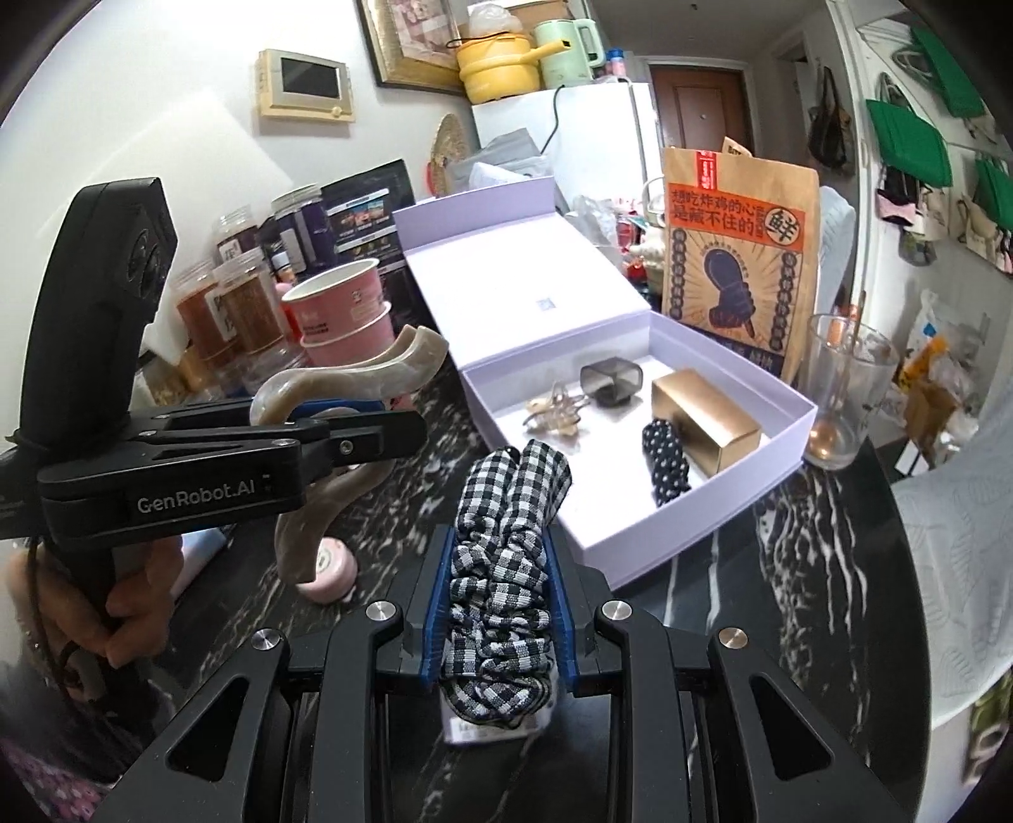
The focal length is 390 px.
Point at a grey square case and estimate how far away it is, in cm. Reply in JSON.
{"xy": [612, 380], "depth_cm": 33.4}
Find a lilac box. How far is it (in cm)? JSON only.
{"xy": [651, 545], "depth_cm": 21.2}
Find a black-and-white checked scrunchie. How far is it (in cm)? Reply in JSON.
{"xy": [506, 558], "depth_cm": 10.2}
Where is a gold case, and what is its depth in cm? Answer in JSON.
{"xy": [706, 421], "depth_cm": 26.5}
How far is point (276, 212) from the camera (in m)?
0.323
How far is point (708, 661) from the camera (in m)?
0.062
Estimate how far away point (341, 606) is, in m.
0.247
